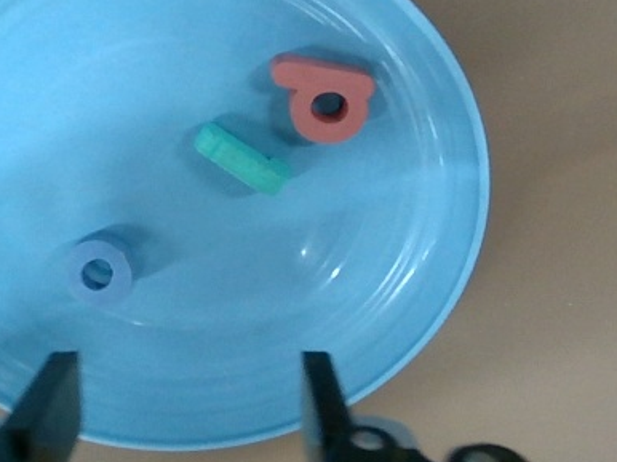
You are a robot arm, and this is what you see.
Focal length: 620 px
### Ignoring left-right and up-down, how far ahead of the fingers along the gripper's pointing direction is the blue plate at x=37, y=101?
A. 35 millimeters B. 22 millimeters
A

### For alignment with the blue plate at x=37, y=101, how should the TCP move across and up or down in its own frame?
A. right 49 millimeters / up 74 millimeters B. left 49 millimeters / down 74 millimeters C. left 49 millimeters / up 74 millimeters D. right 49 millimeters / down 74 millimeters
C

